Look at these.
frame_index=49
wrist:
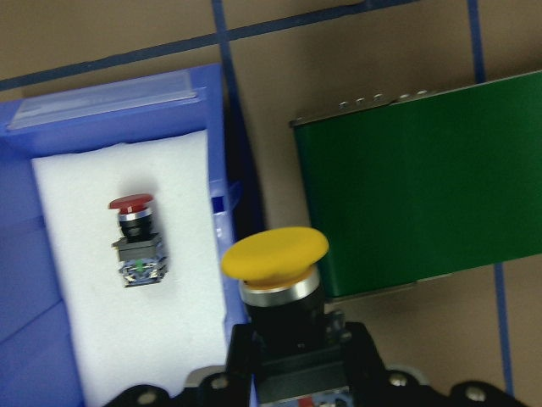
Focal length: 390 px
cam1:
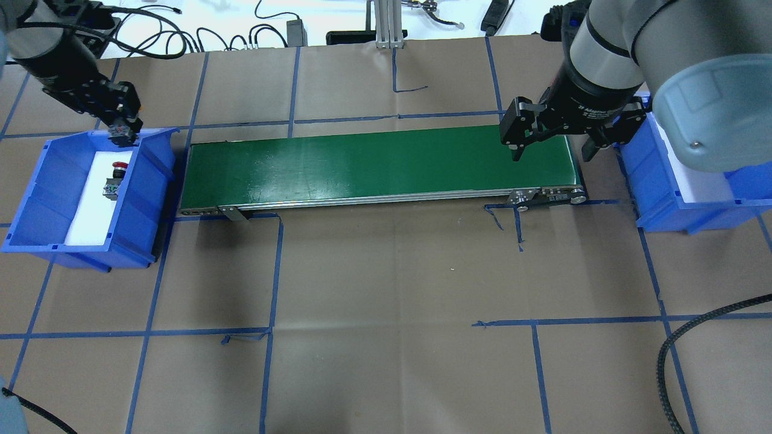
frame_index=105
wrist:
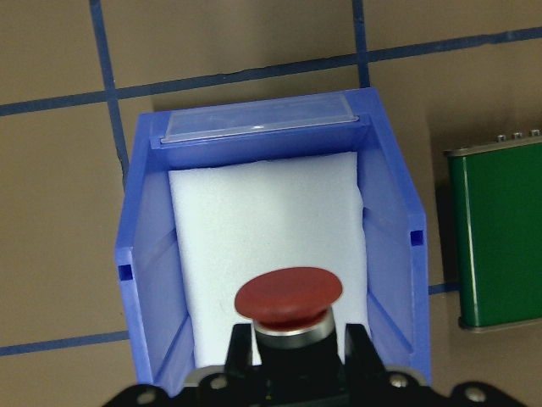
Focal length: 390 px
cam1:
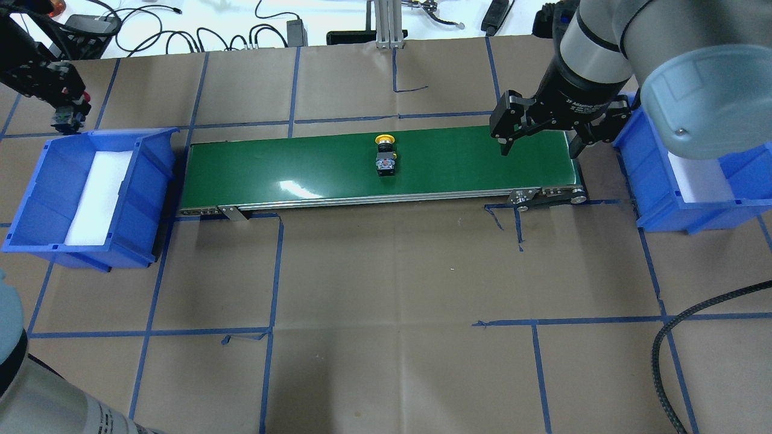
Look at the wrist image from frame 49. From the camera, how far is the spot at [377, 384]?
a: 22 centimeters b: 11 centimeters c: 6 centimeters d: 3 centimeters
b: 11 centimeters
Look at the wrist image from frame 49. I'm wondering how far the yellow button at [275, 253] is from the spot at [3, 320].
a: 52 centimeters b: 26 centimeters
b: 26 centimeters
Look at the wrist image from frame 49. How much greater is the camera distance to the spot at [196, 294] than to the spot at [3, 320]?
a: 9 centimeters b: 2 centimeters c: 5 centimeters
a: 9 centimeters
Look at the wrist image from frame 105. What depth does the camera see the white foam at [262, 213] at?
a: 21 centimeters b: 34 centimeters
b: 34 centimeters
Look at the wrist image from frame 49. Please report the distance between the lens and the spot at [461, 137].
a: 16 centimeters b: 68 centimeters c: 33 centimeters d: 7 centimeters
c: 33 centimeters
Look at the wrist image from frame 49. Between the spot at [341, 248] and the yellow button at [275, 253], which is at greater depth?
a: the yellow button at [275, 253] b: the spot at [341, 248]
b: the spot at [341, 248]
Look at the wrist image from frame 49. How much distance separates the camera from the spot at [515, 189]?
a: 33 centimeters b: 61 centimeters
a: 33 centimeters
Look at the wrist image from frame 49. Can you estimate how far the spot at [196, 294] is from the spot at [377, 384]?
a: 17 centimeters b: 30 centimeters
b: 30 centimeters
